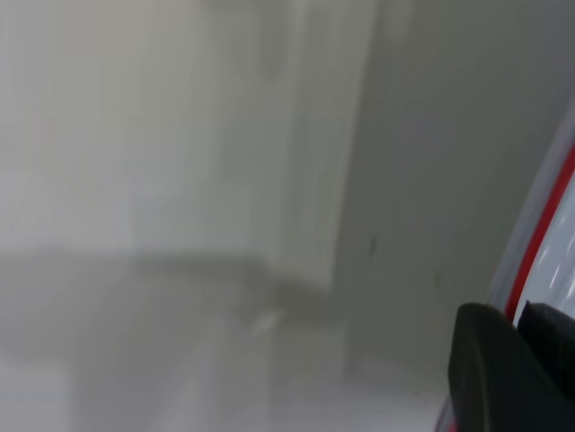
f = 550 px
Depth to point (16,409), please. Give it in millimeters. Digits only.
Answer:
172
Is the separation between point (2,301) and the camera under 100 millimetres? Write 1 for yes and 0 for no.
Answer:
0
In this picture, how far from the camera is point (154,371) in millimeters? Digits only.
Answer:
188
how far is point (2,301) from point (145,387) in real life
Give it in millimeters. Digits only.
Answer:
53
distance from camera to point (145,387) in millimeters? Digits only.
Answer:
186
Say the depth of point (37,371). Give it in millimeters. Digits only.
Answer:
177
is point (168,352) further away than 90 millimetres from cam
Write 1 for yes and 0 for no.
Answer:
1
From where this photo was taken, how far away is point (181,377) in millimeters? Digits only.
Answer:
190
